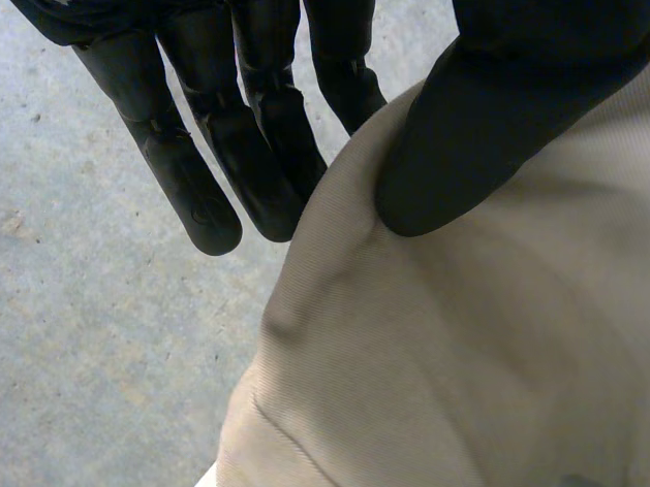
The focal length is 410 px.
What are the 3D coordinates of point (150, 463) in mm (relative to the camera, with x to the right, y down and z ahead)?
(-237, 300, 543)

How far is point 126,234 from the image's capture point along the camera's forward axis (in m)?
0.549

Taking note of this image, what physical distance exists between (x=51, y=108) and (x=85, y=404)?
0.391 metres

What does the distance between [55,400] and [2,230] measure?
22.6cm

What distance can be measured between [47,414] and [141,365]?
121 mm

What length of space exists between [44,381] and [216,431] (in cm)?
23.1

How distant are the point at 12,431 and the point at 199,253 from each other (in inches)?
12.34

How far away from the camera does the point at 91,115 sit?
0.544 m

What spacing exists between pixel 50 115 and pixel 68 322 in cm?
27.3

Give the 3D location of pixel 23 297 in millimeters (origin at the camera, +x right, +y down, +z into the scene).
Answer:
(-381, 69, 506)

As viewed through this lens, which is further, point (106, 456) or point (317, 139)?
point (317, 139)

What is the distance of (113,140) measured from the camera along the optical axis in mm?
550

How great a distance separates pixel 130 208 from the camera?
55.3 centimetres

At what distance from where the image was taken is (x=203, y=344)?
57.4 centimetres

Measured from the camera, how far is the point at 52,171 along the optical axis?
0.524 m

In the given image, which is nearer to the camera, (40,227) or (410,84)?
(40,227)

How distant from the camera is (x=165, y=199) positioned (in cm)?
56.8

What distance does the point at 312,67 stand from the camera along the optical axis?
2.127ft

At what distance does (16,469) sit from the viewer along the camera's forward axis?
1.623ft

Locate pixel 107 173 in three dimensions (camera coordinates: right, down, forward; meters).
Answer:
(-0.294, -0.094, 0.546)

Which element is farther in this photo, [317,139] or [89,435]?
[317,139]
